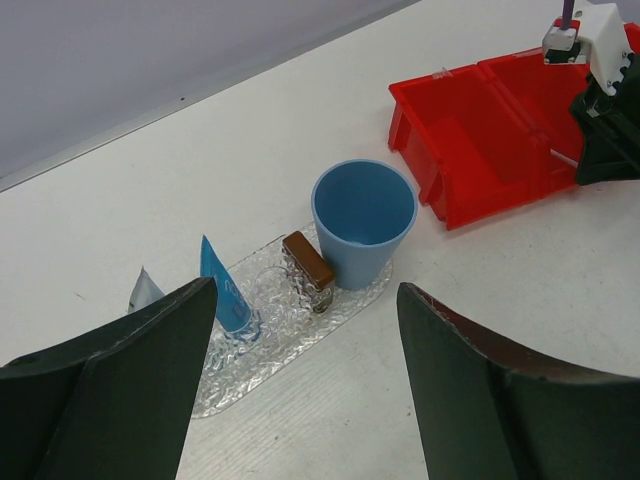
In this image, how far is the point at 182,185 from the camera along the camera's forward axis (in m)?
0.491

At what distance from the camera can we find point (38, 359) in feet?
0.241

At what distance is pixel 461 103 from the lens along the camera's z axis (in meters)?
0.515

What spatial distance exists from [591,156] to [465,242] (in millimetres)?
152

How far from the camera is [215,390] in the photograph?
0.377 meters

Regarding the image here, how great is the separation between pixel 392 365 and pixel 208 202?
284 mm

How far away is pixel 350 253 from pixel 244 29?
42.6 cm

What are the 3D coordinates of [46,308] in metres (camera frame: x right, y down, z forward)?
(-0.290, 0.069, 0.416)

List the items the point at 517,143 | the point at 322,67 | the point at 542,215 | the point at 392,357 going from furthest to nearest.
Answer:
the point at 322,67, the point at 542,215, the point at 517,143, the point at 392,357

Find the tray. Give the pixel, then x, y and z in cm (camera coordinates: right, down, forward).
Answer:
(281,348), at (-3.6, 10.4, 39.5)

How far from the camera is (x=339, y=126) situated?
1.764ft

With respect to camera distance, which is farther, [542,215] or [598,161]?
[542,215]

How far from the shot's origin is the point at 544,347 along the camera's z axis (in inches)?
15.71

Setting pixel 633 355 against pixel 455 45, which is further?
pixel 455 45

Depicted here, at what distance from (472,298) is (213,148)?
369 mm

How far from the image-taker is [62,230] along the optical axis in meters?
0.460

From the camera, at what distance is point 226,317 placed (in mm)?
313

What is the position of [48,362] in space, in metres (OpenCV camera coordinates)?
(-0.049, 0.022, 0.071)
